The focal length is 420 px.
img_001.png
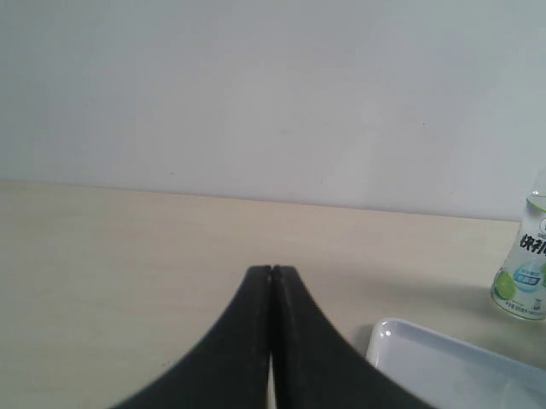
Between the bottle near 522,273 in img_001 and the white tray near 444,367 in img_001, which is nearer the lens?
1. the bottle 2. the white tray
2
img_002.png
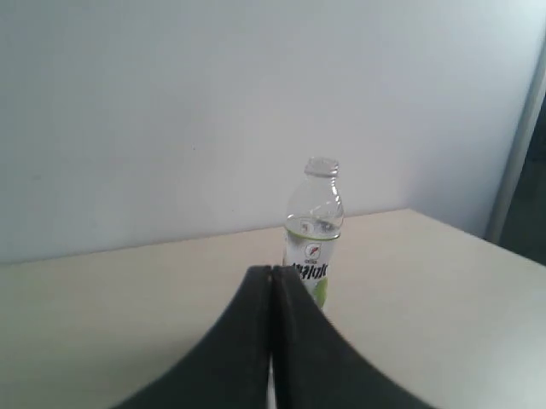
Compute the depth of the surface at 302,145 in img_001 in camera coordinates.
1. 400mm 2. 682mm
2
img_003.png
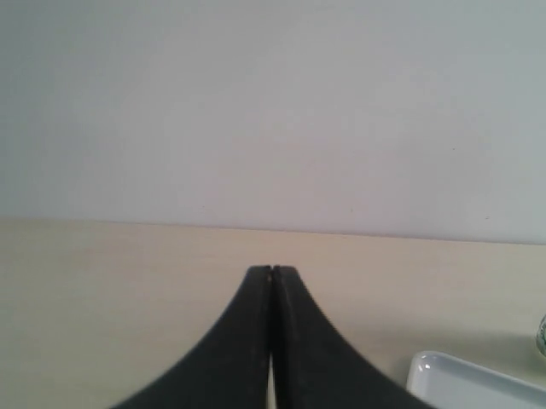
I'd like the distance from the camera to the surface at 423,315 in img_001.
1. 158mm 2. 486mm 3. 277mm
2
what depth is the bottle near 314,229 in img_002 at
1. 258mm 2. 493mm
2
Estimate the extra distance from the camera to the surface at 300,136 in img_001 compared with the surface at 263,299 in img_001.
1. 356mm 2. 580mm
2
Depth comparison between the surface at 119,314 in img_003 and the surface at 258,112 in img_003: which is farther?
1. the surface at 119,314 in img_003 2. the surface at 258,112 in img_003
2
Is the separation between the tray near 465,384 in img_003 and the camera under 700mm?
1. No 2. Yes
2
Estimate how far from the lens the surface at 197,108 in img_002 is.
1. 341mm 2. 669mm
2
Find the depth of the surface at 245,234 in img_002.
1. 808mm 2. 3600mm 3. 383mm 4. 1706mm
1
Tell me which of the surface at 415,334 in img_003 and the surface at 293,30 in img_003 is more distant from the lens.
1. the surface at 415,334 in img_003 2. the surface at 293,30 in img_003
2
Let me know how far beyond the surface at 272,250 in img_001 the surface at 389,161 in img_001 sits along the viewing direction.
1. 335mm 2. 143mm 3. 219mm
2
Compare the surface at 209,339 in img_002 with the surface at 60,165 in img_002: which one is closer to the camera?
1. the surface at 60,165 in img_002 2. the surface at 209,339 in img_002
2
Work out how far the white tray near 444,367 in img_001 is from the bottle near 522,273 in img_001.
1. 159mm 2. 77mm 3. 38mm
1
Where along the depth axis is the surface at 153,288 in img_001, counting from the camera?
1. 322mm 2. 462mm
2
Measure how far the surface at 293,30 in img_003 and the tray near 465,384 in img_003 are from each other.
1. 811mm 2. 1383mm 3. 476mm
3
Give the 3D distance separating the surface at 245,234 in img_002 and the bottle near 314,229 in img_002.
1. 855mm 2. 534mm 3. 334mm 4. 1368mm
3
